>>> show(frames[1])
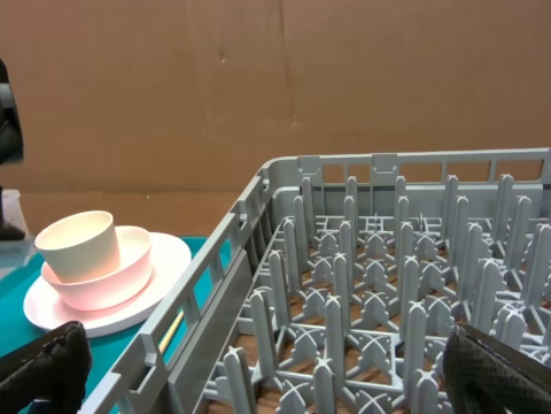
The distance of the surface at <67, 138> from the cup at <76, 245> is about 18.7 inches.
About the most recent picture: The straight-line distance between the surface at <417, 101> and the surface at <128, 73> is 18.4 inches.
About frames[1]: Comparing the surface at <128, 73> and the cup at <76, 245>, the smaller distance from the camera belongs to the cup at <76, 245>.
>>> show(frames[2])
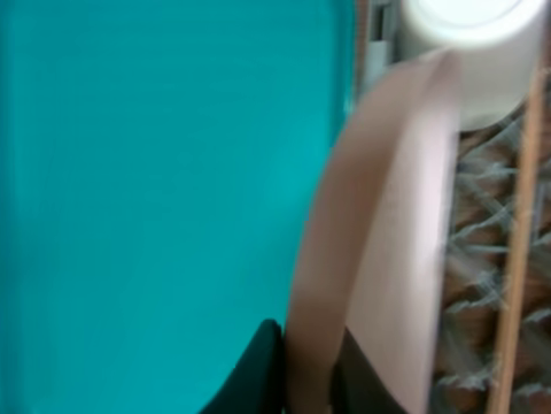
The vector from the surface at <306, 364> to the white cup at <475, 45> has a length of 5.9 inches.
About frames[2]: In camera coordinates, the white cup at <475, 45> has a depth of 6.0 inches.
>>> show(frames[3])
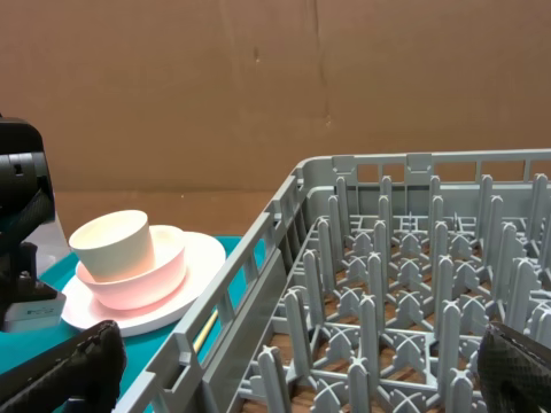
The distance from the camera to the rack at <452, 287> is 13.8 inches.
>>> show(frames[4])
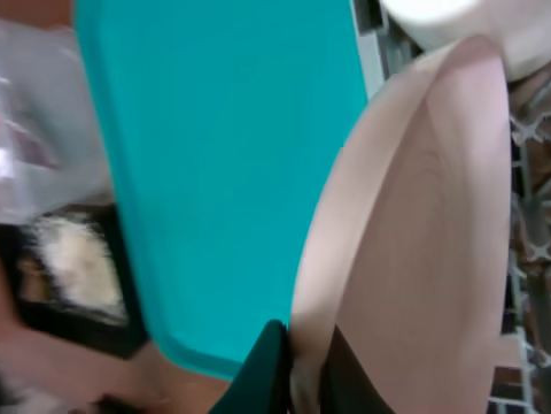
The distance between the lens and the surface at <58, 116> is 16.1 inches.
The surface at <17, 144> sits 13.2 inches from the camera.
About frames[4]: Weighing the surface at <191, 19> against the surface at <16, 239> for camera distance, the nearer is the surface at <191, 19>.
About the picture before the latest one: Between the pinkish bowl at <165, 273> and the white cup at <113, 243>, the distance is 2.4 inches.
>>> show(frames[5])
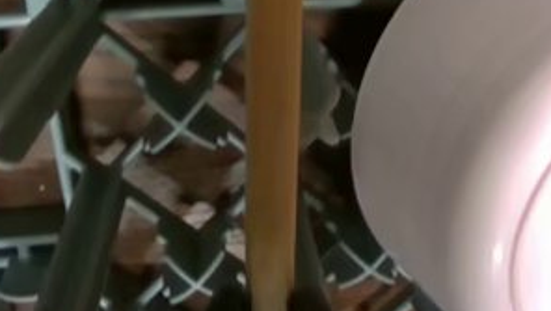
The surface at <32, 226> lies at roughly 7.7 inches from the camera.
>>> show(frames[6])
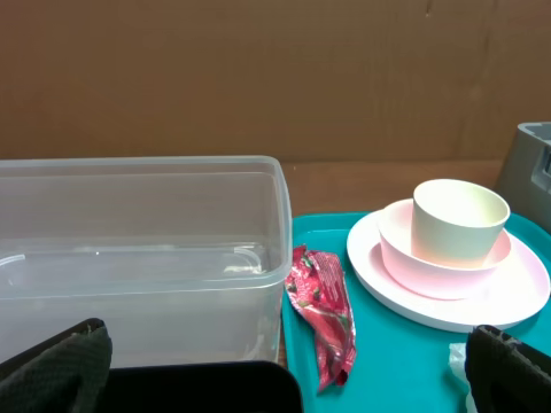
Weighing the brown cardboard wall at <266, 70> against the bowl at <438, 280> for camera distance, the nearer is the bowl.
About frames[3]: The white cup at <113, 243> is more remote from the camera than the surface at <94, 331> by 11.1 inches.
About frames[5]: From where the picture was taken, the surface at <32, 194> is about 7.9 inches away.
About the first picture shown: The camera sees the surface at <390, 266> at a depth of 16.1 inches.
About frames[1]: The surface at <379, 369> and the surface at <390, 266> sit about 5.6 inches from each other.
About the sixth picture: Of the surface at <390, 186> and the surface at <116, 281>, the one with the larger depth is the surface at <390, 186>.
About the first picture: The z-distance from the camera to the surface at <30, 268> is 19.2 inches.
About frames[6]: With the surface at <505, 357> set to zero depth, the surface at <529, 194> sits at 14.2 inches.
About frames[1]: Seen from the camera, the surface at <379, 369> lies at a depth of 11.3 inches.
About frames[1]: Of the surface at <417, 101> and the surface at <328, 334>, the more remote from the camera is the surface at <417, 101>.
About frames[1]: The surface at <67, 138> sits 28.8 inches from the camera.
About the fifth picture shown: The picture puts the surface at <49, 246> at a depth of 7.7 inches.
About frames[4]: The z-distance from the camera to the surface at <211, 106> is 13.3 inches.
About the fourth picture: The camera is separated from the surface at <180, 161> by 14.8 inches.
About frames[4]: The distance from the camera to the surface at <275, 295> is 14.1 inches.
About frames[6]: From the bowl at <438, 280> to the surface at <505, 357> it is 9.6 inches.
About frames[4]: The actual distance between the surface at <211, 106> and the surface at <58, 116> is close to 7.4 inches.
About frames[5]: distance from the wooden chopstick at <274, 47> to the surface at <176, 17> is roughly 3.5 inches
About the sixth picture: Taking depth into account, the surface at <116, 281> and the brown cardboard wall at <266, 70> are 14.2 inches apart.
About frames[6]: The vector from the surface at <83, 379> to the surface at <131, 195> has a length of 12.2 inches.
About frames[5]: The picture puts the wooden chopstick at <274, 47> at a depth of 3.2 inches.
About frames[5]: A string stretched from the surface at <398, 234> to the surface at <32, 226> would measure 4.8 inches.
